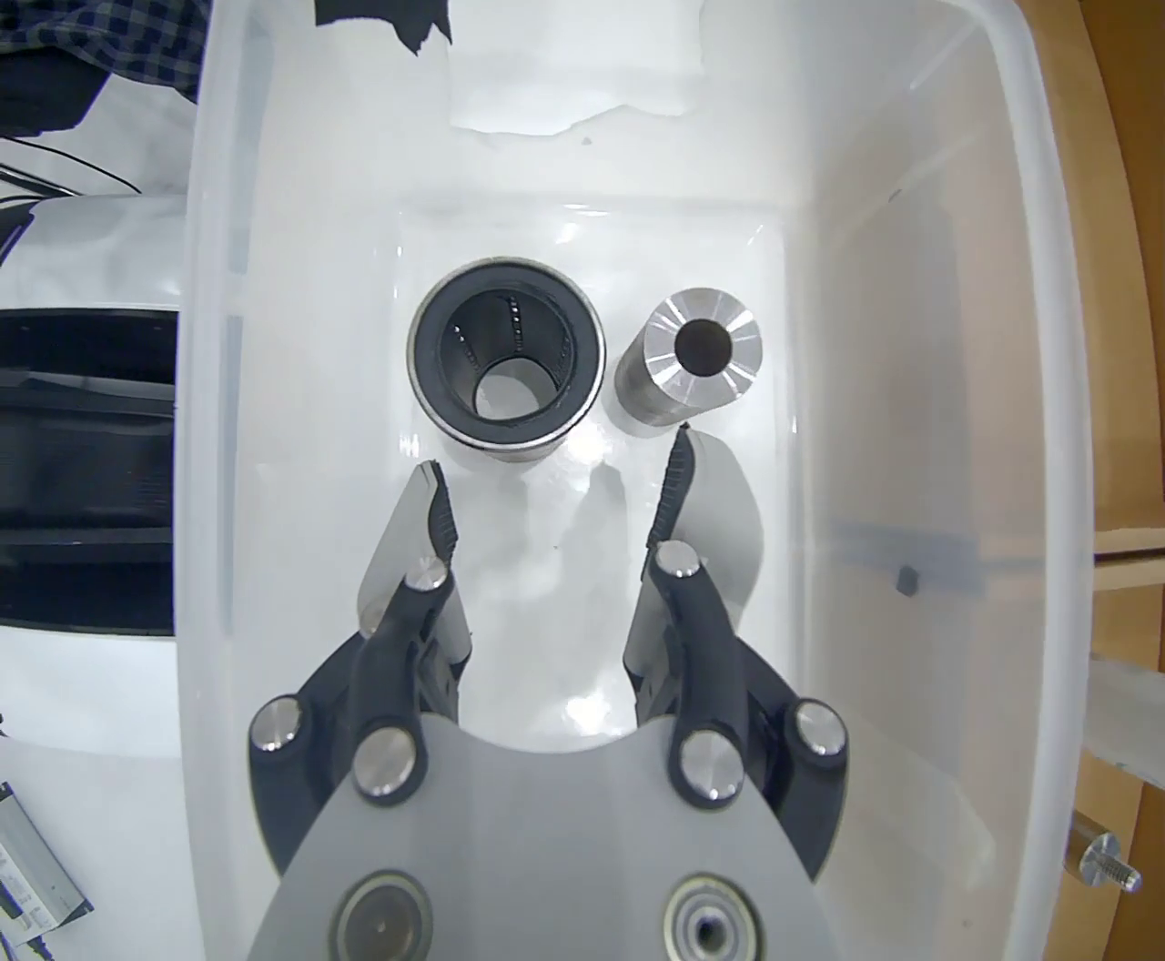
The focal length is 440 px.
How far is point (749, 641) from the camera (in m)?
0.178
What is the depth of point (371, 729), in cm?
6.1
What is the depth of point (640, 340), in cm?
13.6
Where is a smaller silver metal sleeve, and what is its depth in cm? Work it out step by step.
Position in the image: (690, 369)
Opposite edges: (641, 328), (740, 396)
Apparent size = sqrt((740 - 641)^2 + (396 - 328)^2) = 120 px
Actual size: about 3.6 cm
Depth = focal length * actual size / apparent size = 440 * 3.6 / 120 = 13.2 cm
